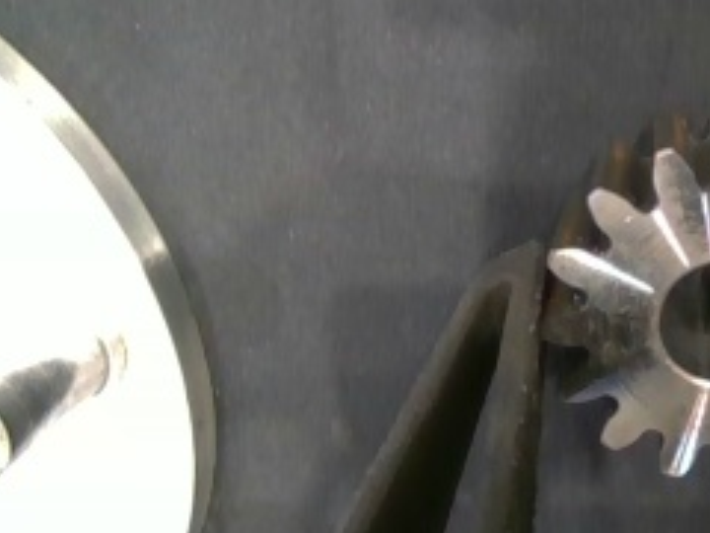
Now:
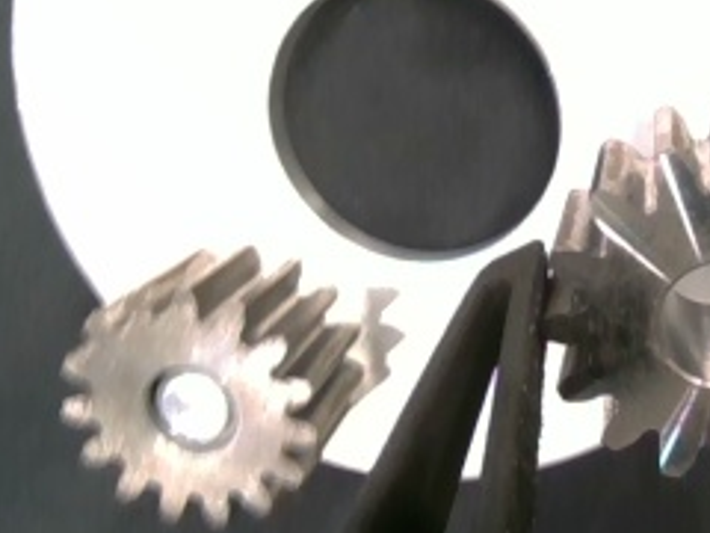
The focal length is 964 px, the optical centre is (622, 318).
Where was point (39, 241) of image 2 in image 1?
out of view
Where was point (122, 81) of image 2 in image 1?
out of view
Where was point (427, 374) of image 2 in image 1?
on the gripper
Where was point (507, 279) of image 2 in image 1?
on the gripper
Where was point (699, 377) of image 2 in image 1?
moved
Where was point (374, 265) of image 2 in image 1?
out of view
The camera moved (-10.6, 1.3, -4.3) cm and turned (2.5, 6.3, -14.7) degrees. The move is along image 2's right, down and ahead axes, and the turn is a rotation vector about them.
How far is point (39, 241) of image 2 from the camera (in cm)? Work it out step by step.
Match in image 1: out of view, so can't triangulate
Depth ≈ 18.1 cm
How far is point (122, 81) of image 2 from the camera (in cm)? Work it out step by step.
Match in image 1: out of view, so can't triangulate
Depth ≈ 16.6 cm
